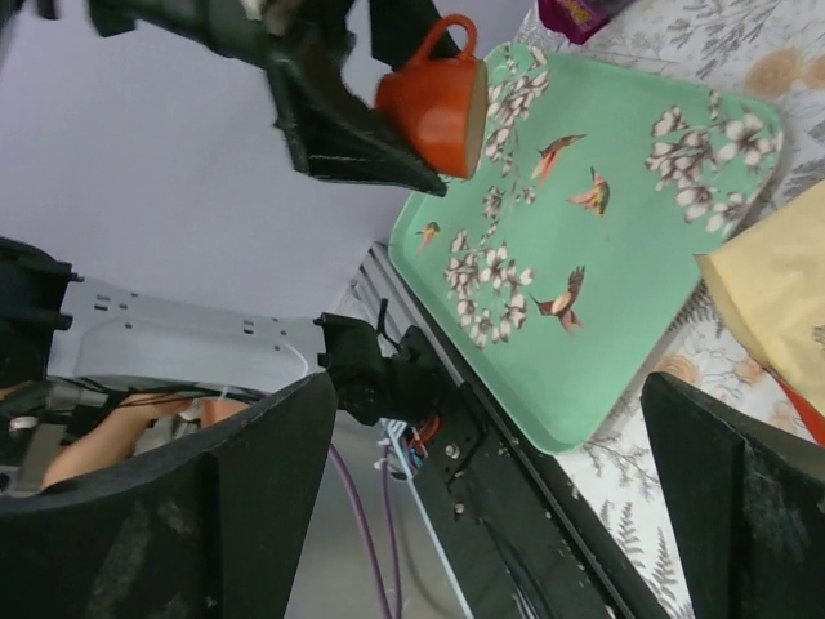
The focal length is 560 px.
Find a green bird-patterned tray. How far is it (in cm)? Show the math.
Pixel: (544, 258)
Opposite edges: (466, 358), (655, 76)
Apparent span = sqrt((655 - 466)**2 + (358 - 76)**2) = 339 px
Actual span ~ 31.2 cm
Distance = focal length * actual span / apparent span = 560 * 31.2 / 339 = 51.5 cm
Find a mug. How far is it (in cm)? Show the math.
Pixel: (431, 96)
Opposite edges: (410, 143), (484, 67)
Apparent span = sqrt((484 - 410)**2 + (143 - 67)**2) = 106 px
Actual span ~ 5.5 cm
Distance = focal length * actual span / apparent span = 560 * 5.5 / 106 = 29.1 cm
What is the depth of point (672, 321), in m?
0.408
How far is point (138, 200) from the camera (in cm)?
66.7
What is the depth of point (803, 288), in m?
0.318
